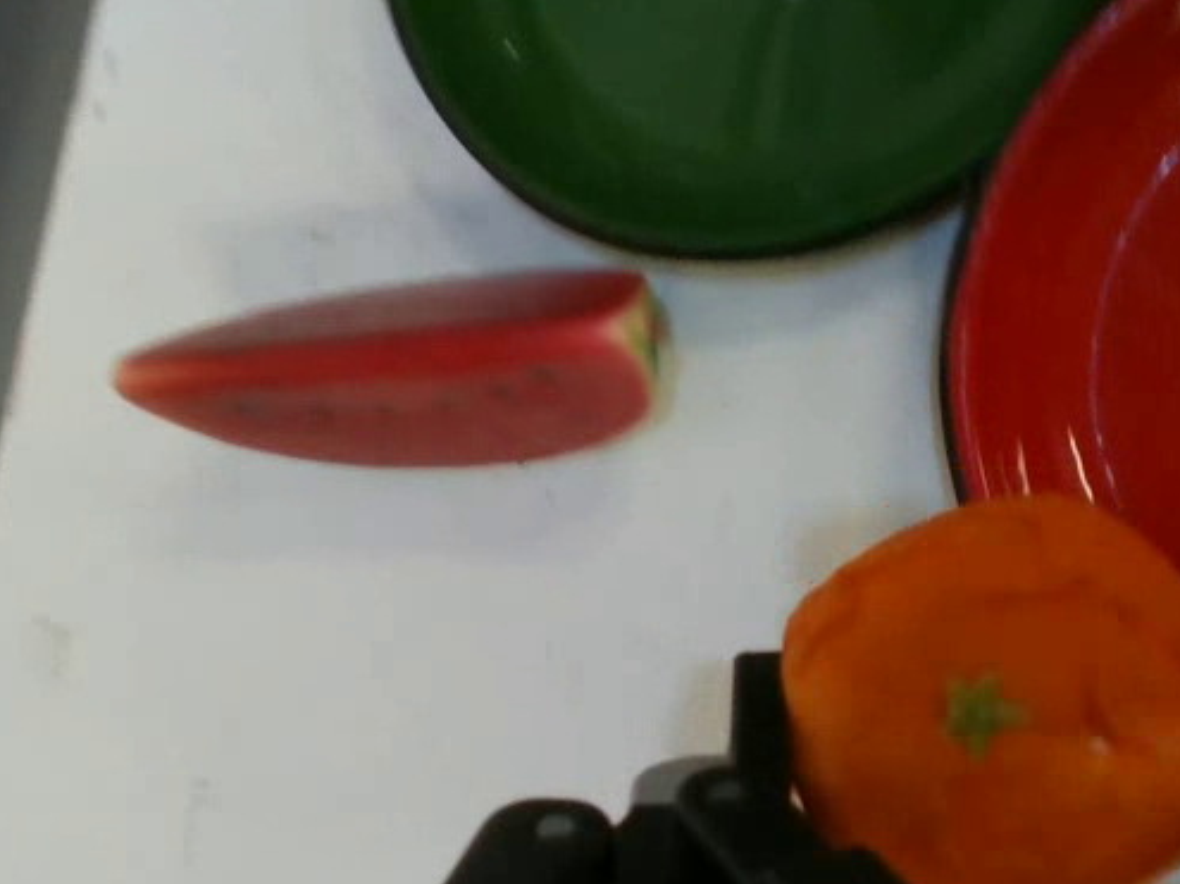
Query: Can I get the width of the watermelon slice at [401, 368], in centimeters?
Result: 5.1 cm
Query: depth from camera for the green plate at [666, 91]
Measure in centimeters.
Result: 41.5 cm
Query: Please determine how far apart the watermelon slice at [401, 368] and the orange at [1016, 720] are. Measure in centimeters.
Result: 24.7 cm
